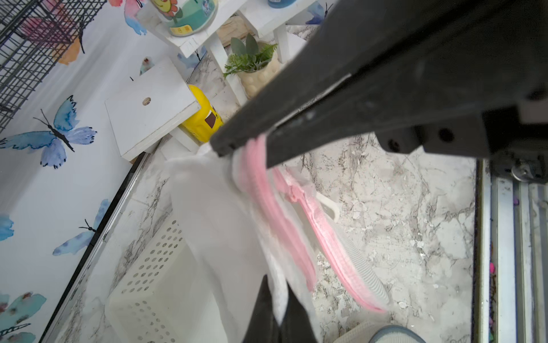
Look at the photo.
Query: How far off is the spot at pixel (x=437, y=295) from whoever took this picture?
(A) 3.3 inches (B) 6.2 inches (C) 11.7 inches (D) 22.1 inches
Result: C
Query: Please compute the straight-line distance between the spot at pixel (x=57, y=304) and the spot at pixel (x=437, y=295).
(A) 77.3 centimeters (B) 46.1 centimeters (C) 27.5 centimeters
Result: A
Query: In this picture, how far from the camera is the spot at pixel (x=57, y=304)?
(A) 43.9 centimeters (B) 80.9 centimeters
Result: A
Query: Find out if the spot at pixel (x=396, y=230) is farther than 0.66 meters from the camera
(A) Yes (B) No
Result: B
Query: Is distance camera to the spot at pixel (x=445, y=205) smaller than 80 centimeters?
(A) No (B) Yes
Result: B
